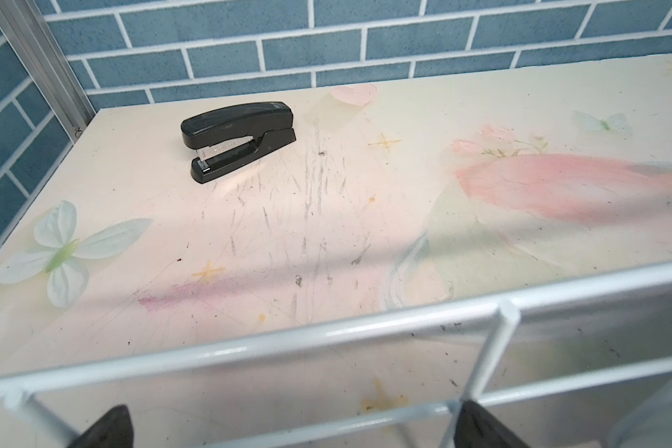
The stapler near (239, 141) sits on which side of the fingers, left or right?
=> Left
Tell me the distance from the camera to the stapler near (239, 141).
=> 307 mm
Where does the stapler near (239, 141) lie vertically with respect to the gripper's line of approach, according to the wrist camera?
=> Up by 17 mm
